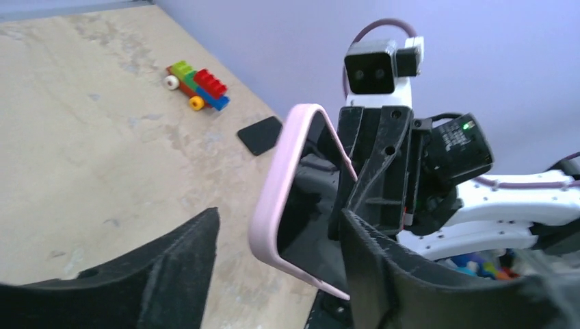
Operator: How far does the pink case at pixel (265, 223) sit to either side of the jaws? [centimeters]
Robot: left by 0.4 cm
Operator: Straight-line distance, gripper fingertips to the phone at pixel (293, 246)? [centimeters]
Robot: about 1.9 cm
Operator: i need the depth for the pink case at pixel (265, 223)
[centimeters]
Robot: about 11.5 cm
